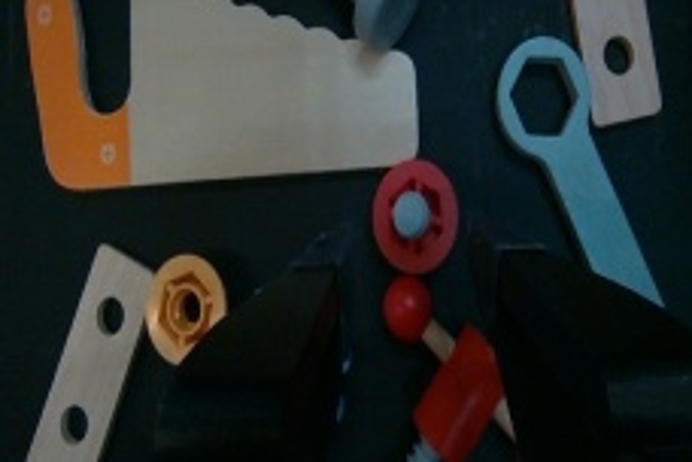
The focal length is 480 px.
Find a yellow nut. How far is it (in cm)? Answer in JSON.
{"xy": [183, 308], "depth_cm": 19.5}
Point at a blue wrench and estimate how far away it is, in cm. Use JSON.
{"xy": [566, 120], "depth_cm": 19.3}
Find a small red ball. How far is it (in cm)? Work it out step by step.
Position in the image: (405, 308)
Edges: (383, 310), (429, 310)
Apparent size = 429 - 383 = 46 px
True size ≈ 1.7 cm
Distance = focal length * true size / apparent size = 480 * 1.7 / 46 = 17.7 cm
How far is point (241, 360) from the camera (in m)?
0.08
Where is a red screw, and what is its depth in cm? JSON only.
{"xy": [459, 396], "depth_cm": 17.5}
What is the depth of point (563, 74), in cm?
19.6
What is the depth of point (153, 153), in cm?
19.9
